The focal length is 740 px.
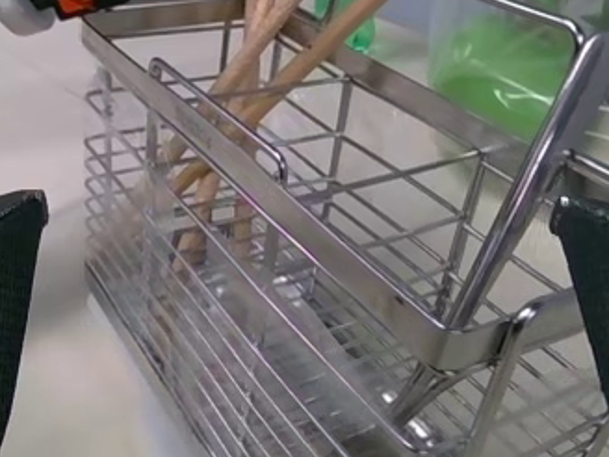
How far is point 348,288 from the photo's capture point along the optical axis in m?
0.167

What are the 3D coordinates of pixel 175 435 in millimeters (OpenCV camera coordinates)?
(-50, 81, 287)

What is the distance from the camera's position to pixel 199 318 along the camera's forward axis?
278mm

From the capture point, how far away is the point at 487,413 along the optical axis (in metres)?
0.166

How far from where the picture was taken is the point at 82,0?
0.233 m

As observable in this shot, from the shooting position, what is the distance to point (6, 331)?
0.083m

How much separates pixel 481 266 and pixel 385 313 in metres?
0.026

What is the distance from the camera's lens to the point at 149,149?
0.239 m

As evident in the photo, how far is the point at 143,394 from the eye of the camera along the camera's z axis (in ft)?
0.989

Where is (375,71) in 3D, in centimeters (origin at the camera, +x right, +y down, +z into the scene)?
(2.3, -5.1, 24.1)

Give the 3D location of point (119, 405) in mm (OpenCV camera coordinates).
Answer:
(-75, 72, 294)

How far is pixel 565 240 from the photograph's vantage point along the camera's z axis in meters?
0.107

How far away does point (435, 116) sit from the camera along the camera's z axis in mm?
230
